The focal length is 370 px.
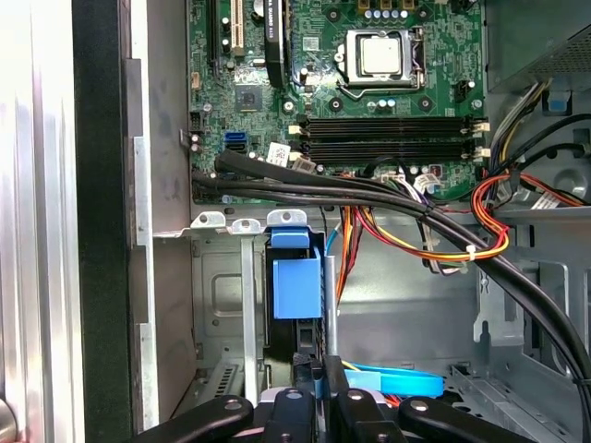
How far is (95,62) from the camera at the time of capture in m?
0.14

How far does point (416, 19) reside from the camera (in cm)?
30.1

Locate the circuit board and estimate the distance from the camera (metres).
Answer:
(277, 102), 0.300 metres

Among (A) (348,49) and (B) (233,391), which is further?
(A) (348,49)

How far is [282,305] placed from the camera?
0.16 m

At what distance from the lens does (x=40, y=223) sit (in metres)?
0.31

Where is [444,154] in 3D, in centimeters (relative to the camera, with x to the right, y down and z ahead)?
(12.1, -5.8, 29.7)

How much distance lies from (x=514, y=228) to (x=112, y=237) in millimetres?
269

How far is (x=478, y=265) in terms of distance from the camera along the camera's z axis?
0.749ft

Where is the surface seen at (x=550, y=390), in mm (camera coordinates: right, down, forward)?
(168, 109, 238)

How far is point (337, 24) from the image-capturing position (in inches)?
11.85

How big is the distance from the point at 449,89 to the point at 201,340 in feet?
0.97

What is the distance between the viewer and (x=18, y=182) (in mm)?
310

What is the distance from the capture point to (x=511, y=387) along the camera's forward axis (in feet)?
0.92

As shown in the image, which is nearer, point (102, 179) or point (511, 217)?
point (102, 179)

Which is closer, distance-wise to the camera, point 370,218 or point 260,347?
point 260,347

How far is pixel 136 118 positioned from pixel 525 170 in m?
0.31

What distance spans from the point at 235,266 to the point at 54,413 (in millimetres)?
204
